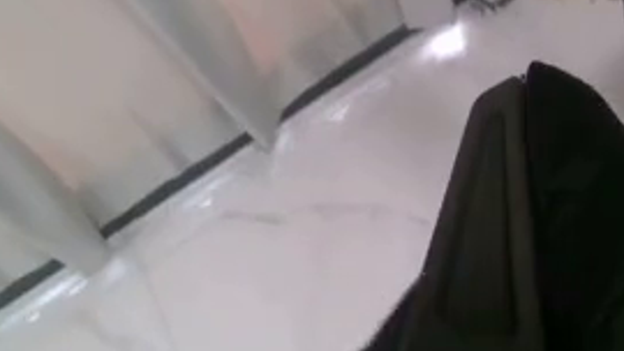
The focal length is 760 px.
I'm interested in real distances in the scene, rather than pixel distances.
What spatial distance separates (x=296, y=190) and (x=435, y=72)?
35.3 centimetres

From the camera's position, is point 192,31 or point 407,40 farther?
point 407,40

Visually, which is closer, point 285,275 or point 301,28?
point 285,275

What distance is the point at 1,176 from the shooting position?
1353mm

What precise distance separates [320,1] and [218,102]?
0.891ft

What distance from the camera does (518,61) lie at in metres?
1.371

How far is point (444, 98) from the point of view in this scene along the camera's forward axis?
55.08 inches

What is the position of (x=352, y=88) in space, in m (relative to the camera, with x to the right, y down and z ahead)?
(0.086, -0.174, 1.508)

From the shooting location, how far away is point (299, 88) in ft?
4.960

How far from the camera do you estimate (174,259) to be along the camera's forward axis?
143.0 centimetres

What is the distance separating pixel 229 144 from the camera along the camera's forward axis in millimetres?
1513

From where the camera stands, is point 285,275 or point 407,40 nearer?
point 285,275

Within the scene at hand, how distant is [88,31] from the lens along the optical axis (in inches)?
51.78

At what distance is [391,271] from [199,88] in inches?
20.11

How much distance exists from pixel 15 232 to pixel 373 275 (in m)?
0.629

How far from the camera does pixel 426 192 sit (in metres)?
1.280

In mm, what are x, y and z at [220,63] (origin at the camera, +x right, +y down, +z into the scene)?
(-156, -202, 1387)

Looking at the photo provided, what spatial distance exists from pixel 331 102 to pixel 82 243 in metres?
0.517

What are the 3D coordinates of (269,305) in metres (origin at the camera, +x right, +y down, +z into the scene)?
(-0.062, 0.213, 1.281)

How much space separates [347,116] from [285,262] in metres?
0.326

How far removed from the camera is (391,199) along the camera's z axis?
1306 millimetres
